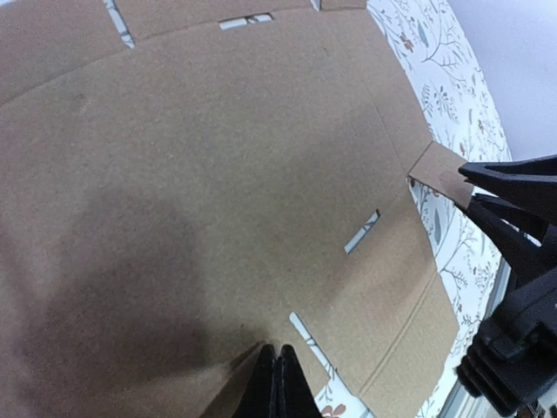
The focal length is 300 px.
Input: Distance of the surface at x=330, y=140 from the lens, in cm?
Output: Roughly 12.6 centimetres
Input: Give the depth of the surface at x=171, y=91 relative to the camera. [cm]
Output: Roughly 8.8 centimetres
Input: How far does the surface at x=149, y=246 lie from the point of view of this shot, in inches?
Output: Roughly 3.1 inches
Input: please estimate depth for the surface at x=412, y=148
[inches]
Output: Roughly 6.6 inches
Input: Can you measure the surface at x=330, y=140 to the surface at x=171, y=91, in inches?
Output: Roughly 2.7 inches
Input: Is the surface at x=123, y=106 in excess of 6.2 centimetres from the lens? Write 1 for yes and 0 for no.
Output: 1
